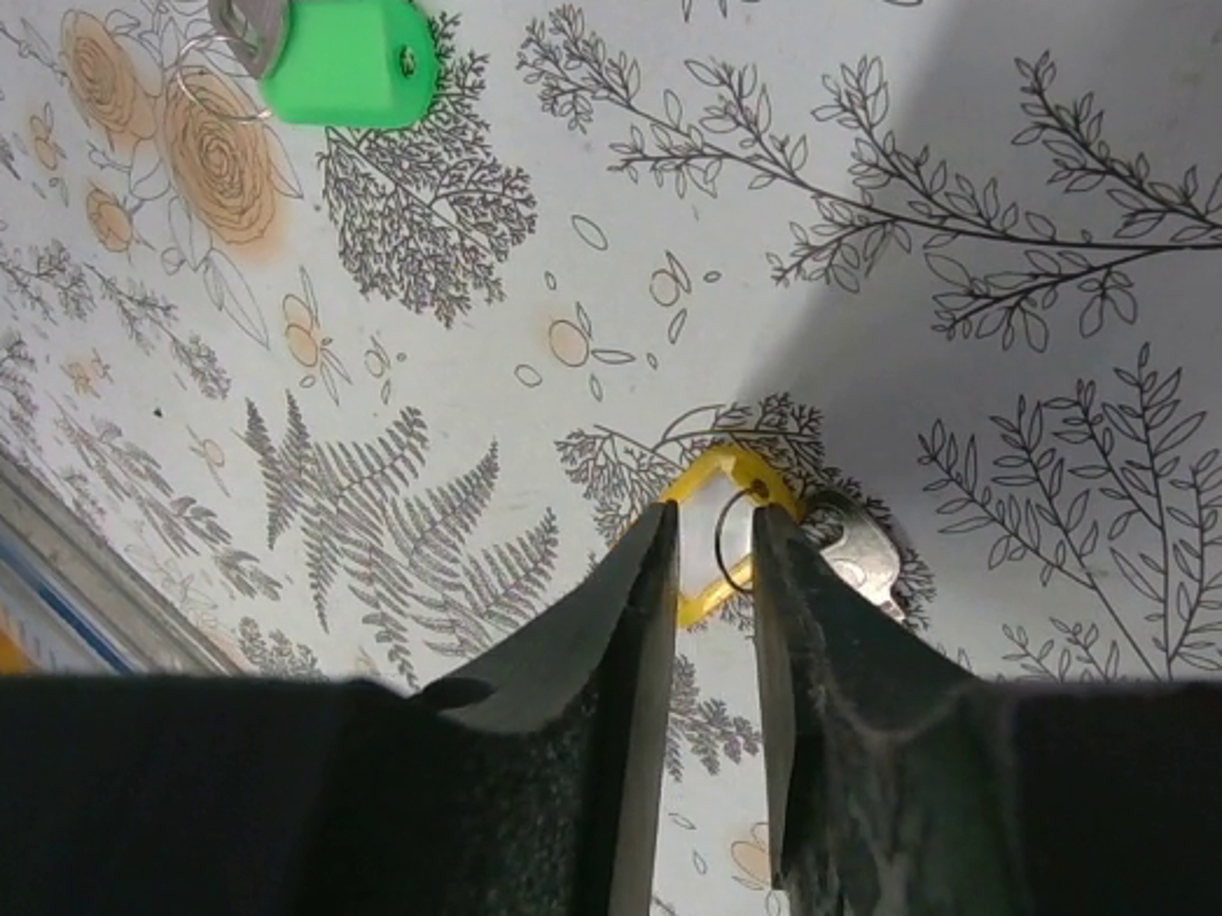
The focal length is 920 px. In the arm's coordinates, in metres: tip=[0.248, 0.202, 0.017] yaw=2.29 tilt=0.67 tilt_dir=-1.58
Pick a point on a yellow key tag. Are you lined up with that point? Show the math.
Yellow key tag: at (709, 468)
Spot straight below the gripper: (741, 497)
Error right in the picture ≈ -0.007 m
Error up in the picture ≈ 0.003 m
Picture right, in the arm's axes = (cos(yaw), sin(yaw)) = (cos(2.29), sin(2.29)) = (-0.659, 0.752)
Picture up, in the arm's axes = (-sin(yaw), cos(yaw)) = (-0.752, -0.659)
Move = error right * picture right + error up * picture up = -0.007 * (-0.659, 0.752) + 0.003 * (-0.752, -0.659) = (0.002, -0.007) m
New position = tip + move = (0.248, 0.202) + (0.002, -0.007) = (0.250, 0.195) m
Distance to move = sqrt(0.002^2 + (-0.007)^2) = 0.007 m
Lined up (within 0.02 m)? 0.007 < 0.02, so yes
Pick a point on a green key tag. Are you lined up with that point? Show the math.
Green key tag: at (351, 57)
Spot straight below the gripper: (741, 497)
Error right in the picture ≈ -0.078 m
Error up in the picture ≈ 0.067 m
Picture right, in the arm's axes = (cos(yaw), sin(yaw)) = (cos(2.29), sin(2.29)) = (-0.659, 0.752)
Picture up, in the arm's axes = (-sin(yaw), cos(yaw)) = (-0.752, -0.659)
Move = error right * picture right + error up * picture up = -0.078 * (-0.659, 0.752) + 0.067 * (-0.752, -0.659) = (0.001, -0.103) m
New position = tip + move = (0.248, 0.202) + (0.001, -0.103) = (0.249, 0.099) m
Distance to move = sqrt(0.001^2 + (-0.103)^2) = 0.103 m
Lined up (within 0.02 m)? 0.103 >= 0.02, so no
